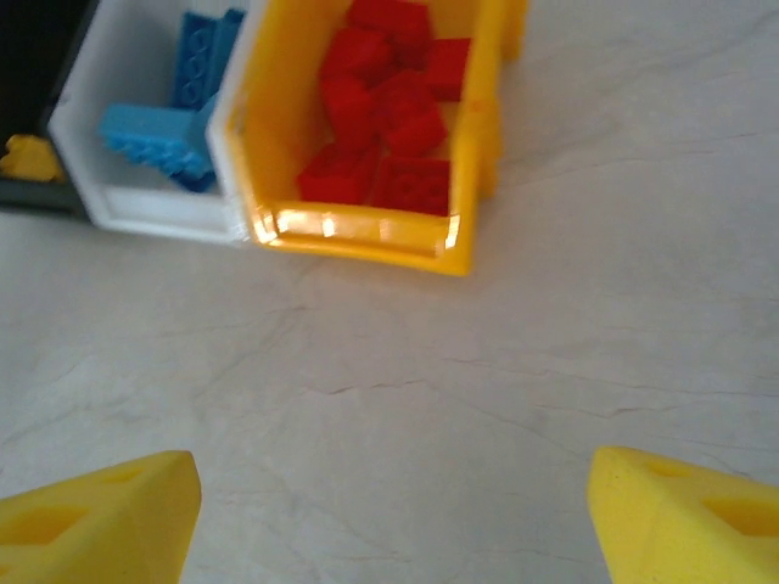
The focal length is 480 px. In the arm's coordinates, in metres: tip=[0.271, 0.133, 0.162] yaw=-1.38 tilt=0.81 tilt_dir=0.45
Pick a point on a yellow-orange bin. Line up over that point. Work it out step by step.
Yellow-orange bin: at (365, 229)
Spot straight below the gripper: (473, 459)
Error right in the image ~ -0.039 m
Error up in the image ~ 0.104 m
Image right, in the arm's axes = (cos(yaw), sin(yaw)) = (cos(-1.38), sin(-1.38)) = (0.190, -0.982)
Image up, in the arm's axes = (-sin(yaw), cos(yaw)) = (0.982, 0.190)
Move = error right * image right + error up * image up = -0.039 * (0.190, -0.982) + 0.104 * (0.982, 0.190) = (0.095, 0.058) m
Goal = tip + move = (0.271, 0.133) + (0.095, 0.058) = (0.366, 0.191) m
Length of the move = sqrt(0.095**2 + 0.058**2) = 0.111 m
Lined up before the move (within 0.02 m)? 0.111 >= 0.02, so no
